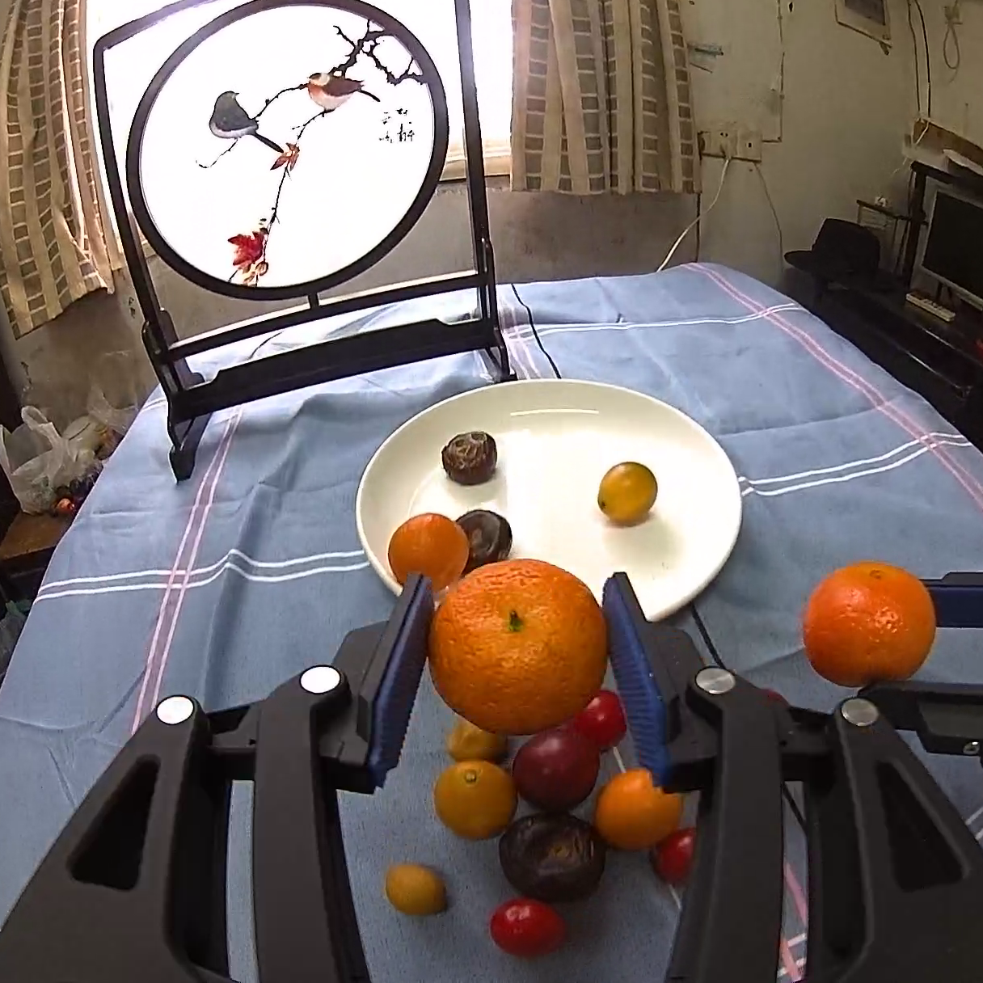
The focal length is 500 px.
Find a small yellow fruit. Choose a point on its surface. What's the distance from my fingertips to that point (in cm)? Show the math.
Where the fingertips would meet: pixel (515, 593), depth: about 13.1 cm
Small yellow fruit: pixel (628, 488), depth: about 30.9 cm
Forward = object depth - fingertip depth = 30.9 - 13.1 = 17.8 cm
Right of the fingertips: about 7.1 cm
Down from the fingertips: about -1.9 cm
Straight-line distance = sqrt(forward^2 + right^2 + down^2) = sqrt(17.8^2 + 7.1^2 + (-1.9)^2) = 19.3 cm
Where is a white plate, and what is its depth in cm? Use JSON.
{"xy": [561, 433], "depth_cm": 40.8}
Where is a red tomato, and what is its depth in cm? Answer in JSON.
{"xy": [601, 722], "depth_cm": 20.5}
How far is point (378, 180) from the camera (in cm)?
38.8
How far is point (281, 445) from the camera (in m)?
0.43
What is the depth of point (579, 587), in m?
0.12
